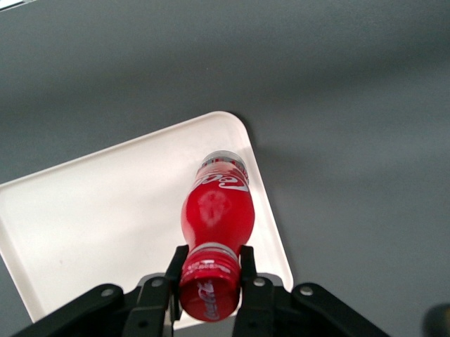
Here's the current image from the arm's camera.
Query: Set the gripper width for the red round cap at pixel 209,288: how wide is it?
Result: approximately 2.5 cm
